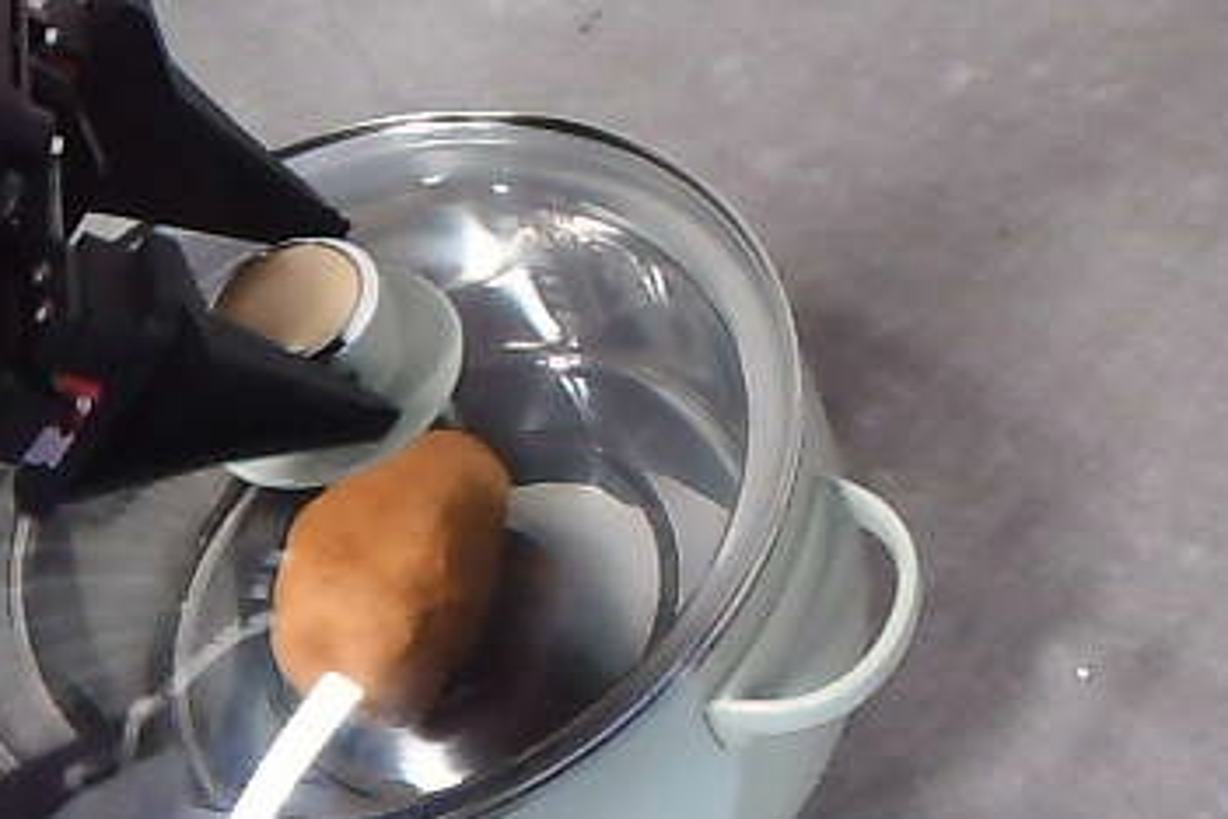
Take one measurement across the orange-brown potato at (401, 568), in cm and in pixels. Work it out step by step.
Real size ≈ 6.1 cm
Endpoints: (288, 530), (494, 599)
Size in pixels = sqrt((494 - 288)^2 + (599 - 530)^2) = 217 px
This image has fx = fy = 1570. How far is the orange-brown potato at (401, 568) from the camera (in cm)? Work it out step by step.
Depth = focal length * real size / size in pixels = 1570 * 6.1 / 217 = 44.1 cm
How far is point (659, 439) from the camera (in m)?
0.506
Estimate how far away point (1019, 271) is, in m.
0.591
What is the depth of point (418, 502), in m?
0.445
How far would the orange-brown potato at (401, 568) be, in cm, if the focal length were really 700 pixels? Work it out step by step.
Depth = focal length * real size / size in pixels = 700 * 6.1 / 217 = 19.7 cm
